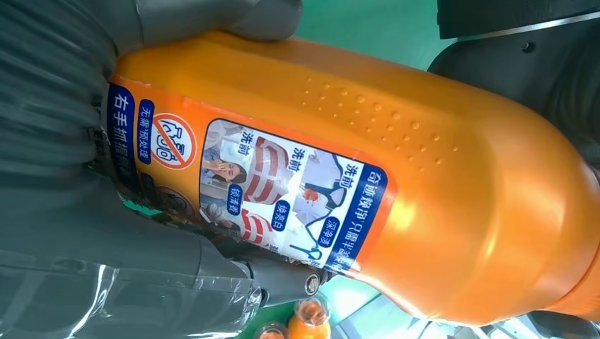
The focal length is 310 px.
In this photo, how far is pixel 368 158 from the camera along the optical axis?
87mm

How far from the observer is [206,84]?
9.3cm

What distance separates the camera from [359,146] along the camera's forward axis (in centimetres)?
8.7

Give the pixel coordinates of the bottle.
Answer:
(424, 191)

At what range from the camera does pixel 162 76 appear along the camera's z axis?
94 mm

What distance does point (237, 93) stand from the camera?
0.09 meters

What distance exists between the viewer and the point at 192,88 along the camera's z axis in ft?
0.30

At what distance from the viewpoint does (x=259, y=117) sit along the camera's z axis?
0.09 metres
